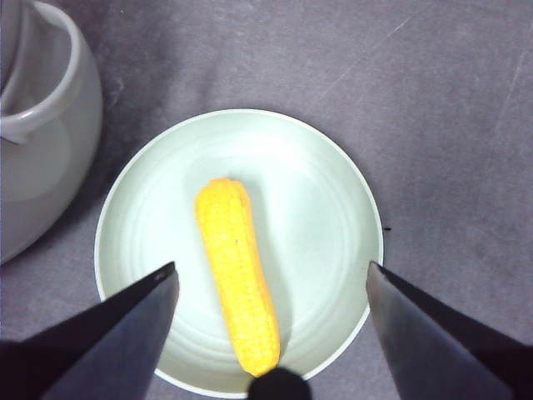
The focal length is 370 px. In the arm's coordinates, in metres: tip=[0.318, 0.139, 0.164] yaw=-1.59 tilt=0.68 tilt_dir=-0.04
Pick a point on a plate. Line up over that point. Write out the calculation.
Plate: pixel (325, 209)
Going straight down, the gripper lands at: (268, 294)
Error right in the picture ≈ 0.043 m
Error up in the picture ≈ 0.065 m
Picture right, in the arm's axes = (cos(yaw), sin(yaw)) = (cos(-1.59), sin(-1.59)) = (-0.019, -1.000)
Picture up, in the arm's axes = (-sin(yaw), cos(yaw)) = (1.000, -0.019)
Move = error right × picture right + error up × picture up = 0.043 × (-0.019, -1.000) + 0.065 × (1.000, -0.019) = (0.064, -0.044) m
New position = tip + move = (0.318, 0.139) + (0.064, -0.044) = (0.382, 0.095) m
Distance to move = √(0.064² + (-0.044)²) = 0.078 m
Lined up already (within 0.02 m)? 0.078 ≥ 0.02, so no
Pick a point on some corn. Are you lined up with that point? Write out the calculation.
Corn: pixel (237, 276)
Going straight down, the gripper lands at: (268, 294)
Error right in the picture ≈ -0.020 m
Error up in the picture ≈ 0.011 m
Picture right, in the arm's axes = (cos(yaw), sin(yaw)) = (cos(-1.59), sin(-1.59)) = (-0.019, -1.000)
Picture up, in the arm's axes = (-sin(yaw), cos(yaw)) = (1.000, -0.019)
Move = error right × picture right + error up × picture up = -0.020 × (-0.019, -1.000) + 0.011 × (1.000, -0.019) = (0.011, 0.020) m
New position = tip + move = (0.318, 0.139) + (0.011, 0.020) = (0.329, 0.159) m
Distance to move = √(0.011² + 0.020²) = 0.023 m
Lined up (within 0.02 m)? 0.023 ≥ 0.02, so no
